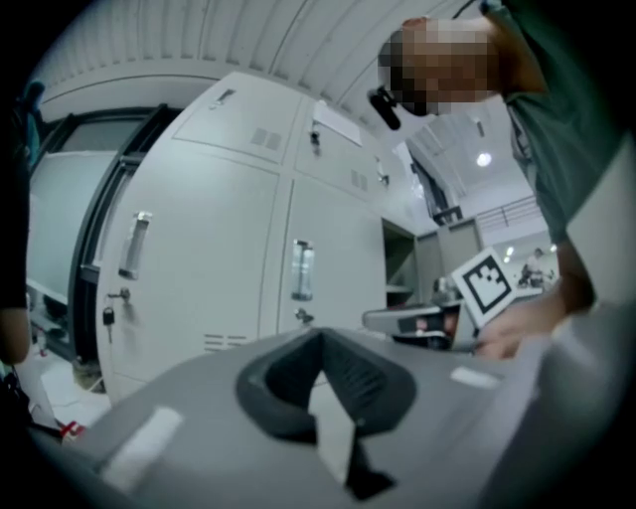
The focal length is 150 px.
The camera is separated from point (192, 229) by 0.195 metres.
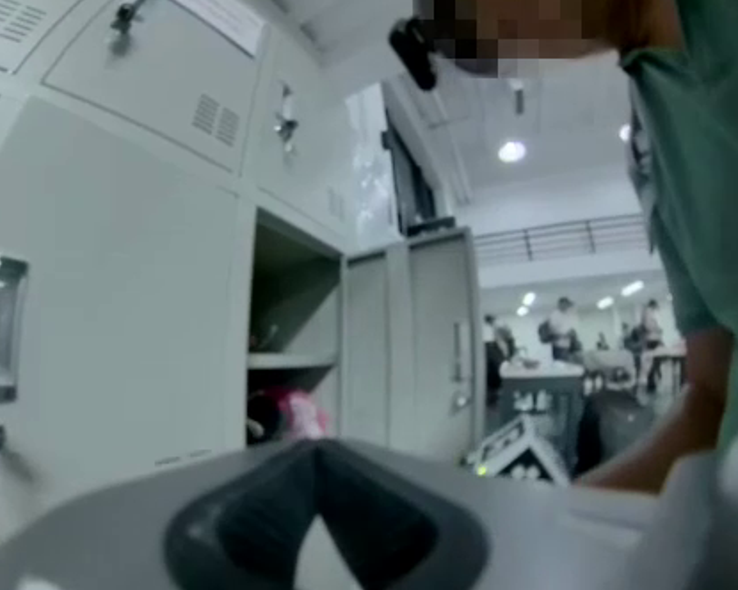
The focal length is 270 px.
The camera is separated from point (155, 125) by 0.210 metres.
